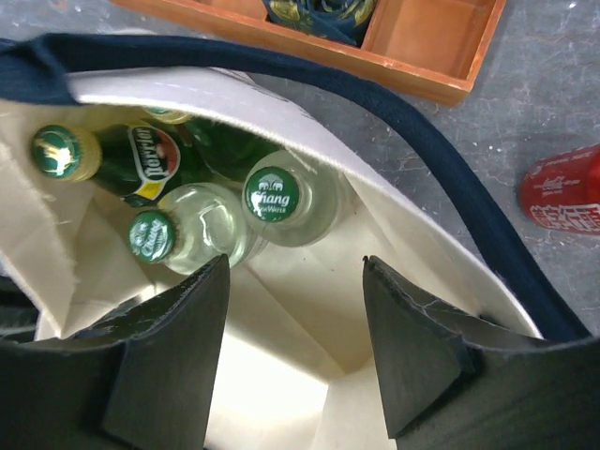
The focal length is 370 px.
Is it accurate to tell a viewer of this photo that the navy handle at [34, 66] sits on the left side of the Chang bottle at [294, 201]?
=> yes
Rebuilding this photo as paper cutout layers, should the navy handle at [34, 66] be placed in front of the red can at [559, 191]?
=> yes
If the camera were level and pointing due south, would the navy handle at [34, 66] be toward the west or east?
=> east
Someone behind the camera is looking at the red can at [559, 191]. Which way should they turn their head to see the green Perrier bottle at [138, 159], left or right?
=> left
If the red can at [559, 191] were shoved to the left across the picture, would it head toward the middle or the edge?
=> the middle
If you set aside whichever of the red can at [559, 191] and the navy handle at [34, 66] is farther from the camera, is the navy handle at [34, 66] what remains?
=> yes
